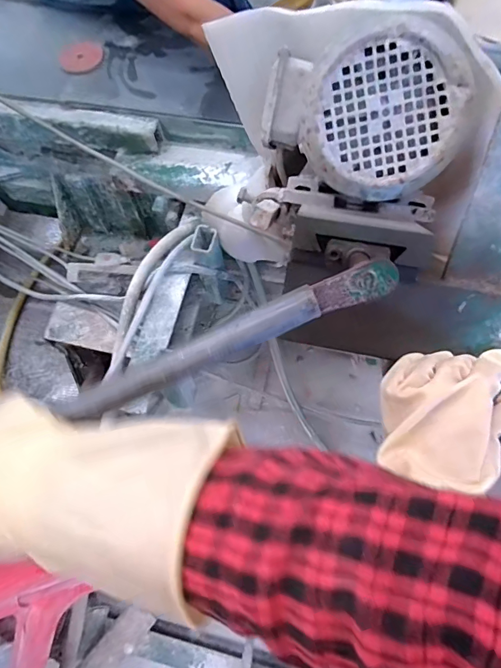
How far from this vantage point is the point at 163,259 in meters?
0.827

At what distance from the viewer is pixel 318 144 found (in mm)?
377

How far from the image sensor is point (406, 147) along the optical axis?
36.8cm

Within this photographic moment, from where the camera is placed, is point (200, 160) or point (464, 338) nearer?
point (464, 338)

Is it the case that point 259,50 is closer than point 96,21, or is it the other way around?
point 259,50

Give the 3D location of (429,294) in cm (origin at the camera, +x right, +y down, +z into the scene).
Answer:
(16.6, -3.7, 38.5)

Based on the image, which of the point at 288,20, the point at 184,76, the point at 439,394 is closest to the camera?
the point at 439,394

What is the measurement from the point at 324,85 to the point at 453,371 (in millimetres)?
271

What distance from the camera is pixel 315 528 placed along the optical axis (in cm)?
16.1

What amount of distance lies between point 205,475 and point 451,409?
24.2 centimetres

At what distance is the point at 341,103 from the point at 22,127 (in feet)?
2.360

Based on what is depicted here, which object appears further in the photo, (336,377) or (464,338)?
(336,377)

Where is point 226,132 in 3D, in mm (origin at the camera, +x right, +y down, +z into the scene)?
(-44, -379, 784)

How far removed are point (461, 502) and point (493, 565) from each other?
2.1 cm

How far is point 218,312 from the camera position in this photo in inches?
46.64

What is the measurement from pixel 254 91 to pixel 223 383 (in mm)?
842

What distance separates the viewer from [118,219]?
1.037 metres

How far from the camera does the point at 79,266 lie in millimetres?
1010

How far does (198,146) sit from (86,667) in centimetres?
105.3

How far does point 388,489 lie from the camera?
163 mm

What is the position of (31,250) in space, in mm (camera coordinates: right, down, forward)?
(-554, -212, 1055)

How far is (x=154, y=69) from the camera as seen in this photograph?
0.821 m

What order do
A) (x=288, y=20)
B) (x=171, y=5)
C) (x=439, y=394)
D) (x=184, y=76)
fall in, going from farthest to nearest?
(x=184, y=76), (x=171, y=5), (x=288, y=20), (x=439, y=394)
